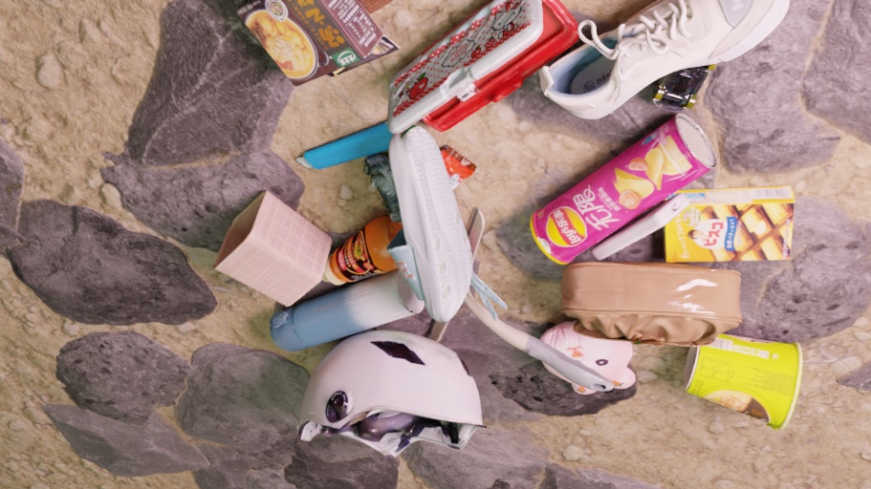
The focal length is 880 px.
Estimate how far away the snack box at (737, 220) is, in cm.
99.9
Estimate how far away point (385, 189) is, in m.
1.02
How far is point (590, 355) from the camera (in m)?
1.14
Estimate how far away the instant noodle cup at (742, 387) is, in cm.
110.5
